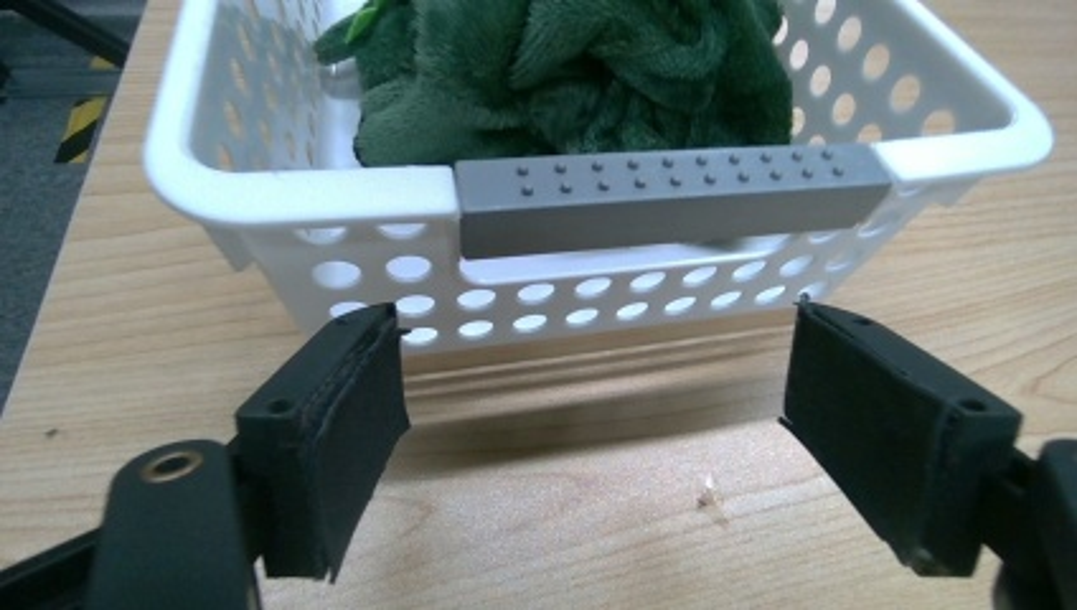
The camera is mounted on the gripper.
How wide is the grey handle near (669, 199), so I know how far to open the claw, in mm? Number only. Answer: 16
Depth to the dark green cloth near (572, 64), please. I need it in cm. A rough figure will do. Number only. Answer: 16
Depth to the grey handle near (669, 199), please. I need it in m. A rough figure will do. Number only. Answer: 0.09
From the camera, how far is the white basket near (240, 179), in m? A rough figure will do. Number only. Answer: 0.09
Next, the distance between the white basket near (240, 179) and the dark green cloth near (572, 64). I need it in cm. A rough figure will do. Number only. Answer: 10
